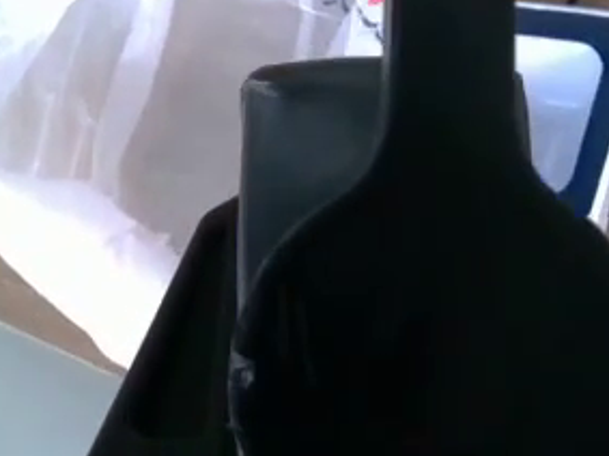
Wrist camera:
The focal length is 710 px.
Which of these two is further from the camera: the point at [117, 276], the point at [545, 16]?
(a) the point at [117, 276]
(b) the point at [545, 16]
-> a
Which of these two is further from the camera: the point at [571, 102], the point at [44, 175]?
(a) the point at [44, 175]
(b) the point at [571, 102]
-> a
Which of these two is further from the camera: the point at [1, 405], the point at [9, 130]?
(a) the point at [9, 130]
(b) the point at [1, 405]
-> b
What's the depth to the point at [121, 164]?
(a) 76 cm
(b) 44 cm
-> b
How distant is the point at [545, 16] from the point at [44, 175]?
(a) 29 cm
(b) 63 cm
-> a
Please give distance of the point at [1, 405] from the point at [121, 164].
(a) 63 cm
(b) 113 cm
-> b
